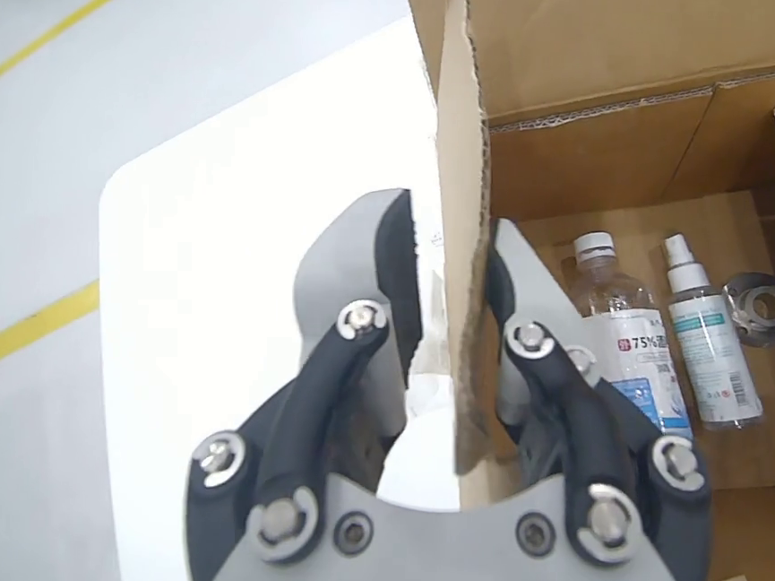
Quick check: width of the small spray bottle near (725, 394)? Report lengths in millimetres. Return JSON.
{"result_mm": 39}
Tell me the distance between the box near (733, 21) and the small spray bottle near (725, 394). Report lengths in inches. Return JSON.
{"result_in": 9.4}
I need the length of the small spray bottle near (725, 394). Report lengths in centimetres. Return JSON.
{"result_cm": 14.3}
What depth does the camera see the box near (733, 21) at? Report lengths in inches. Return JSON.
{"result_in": 7.8}
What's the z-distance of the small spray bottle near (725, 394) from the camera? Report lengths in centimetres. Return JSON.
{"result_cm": 28.9}
